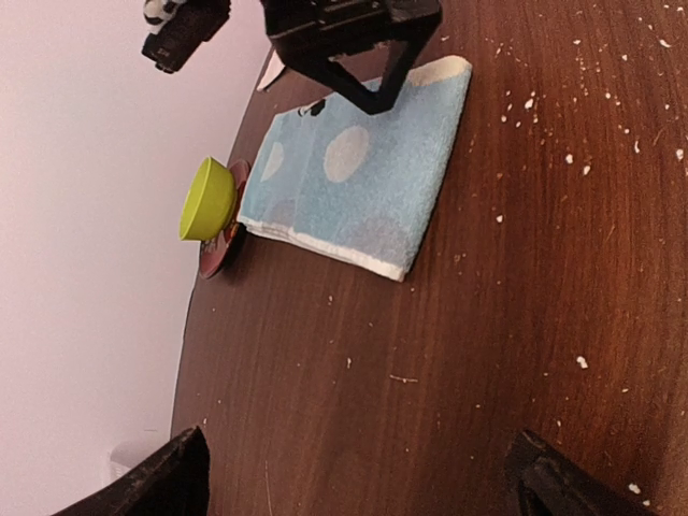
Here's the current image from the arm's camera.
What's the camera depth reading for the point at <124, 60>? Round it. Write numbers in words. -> forty-five centimetres
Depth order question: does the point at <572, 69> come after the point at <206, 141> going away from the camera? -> no
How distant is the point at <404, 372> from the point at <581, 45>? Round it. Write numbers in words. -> nineteen centimetres
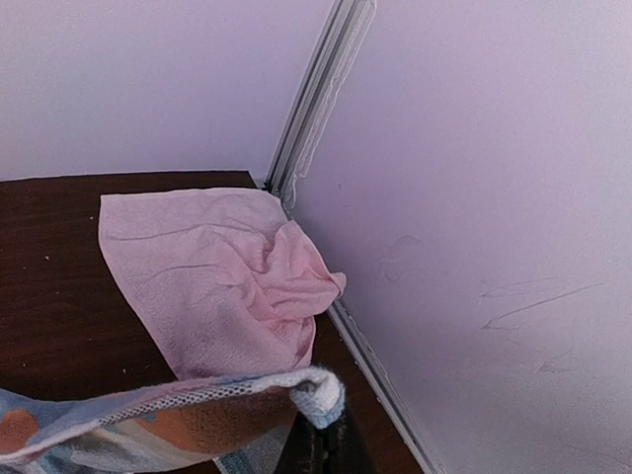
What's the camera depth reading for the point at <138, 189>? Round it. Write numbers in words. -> forty-four centimetres
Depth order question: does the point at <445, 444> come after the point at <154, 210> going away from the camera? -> no
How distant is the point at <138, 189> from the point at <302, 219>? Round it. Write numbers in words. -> twenty-eight centimetres
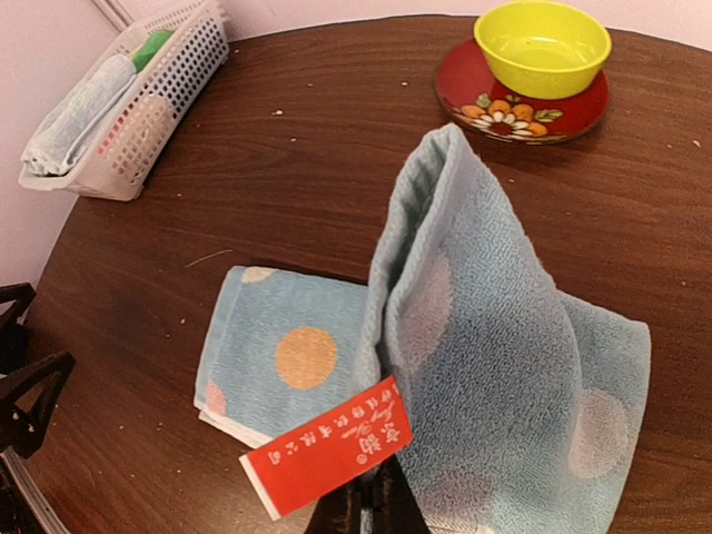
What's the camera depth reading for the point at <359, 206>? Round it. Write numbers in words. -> thirty centimetres
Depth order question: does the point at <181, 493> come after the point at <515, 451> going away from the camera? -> yes
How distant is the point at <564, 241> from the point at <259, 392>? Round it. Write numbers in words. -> twenty-four centimetres
